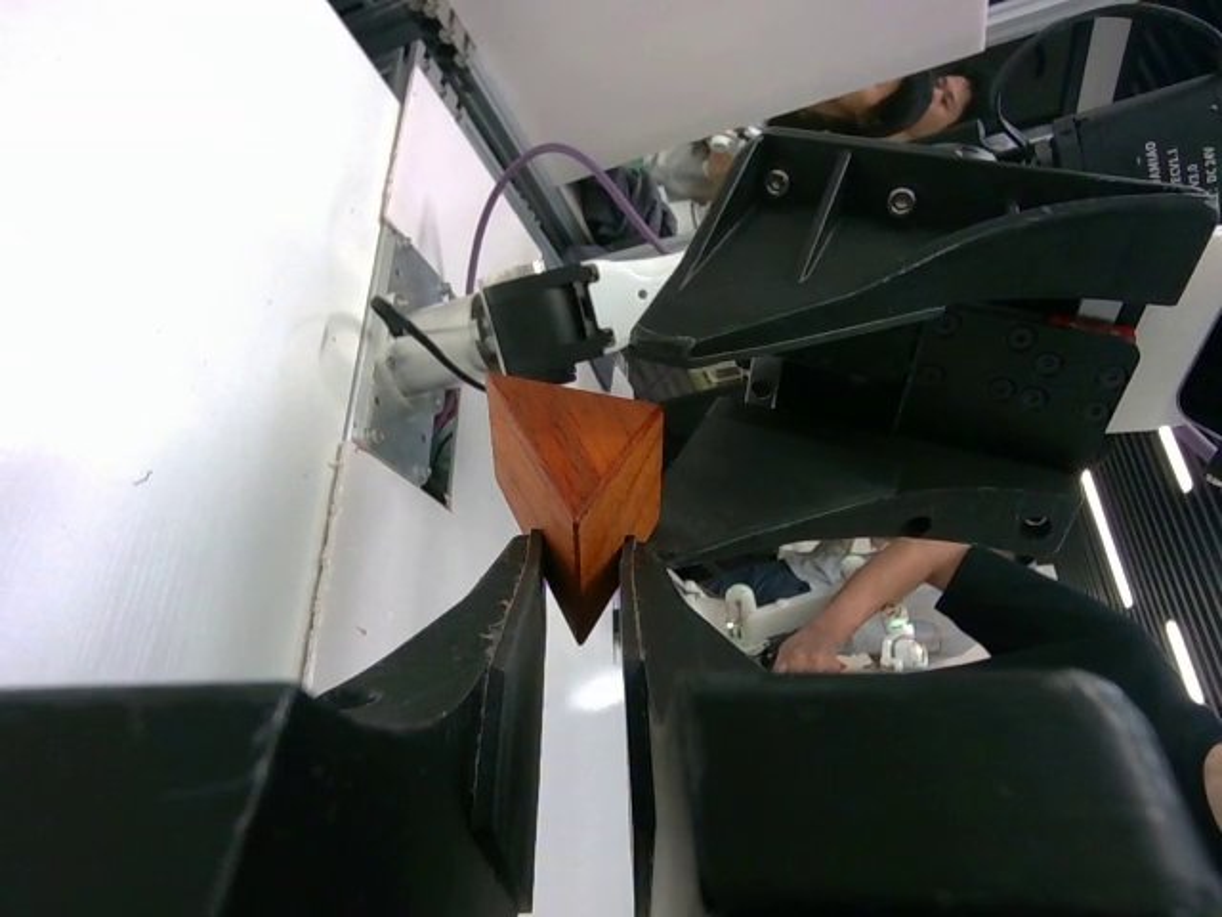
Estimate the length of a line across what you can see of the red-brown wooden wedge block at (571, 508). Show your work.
Physical size ≈ 3.0 cm
Edge pixels: (510, 508), (659, 508)
Apparent size = 659 − 510 = 149 px
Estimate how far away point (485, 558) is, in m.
0.660
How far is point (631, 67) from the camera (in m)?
0.915
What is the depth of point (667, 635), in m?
0.092
